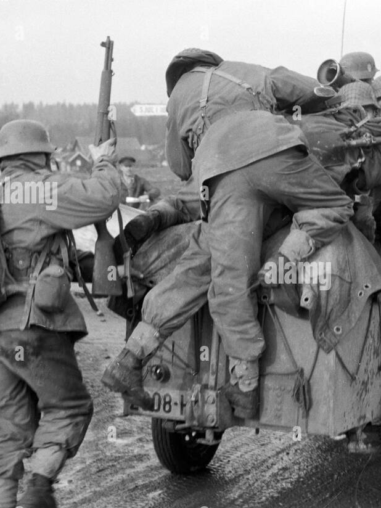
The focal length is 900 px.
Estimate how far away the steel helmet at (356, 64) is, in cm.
679.3
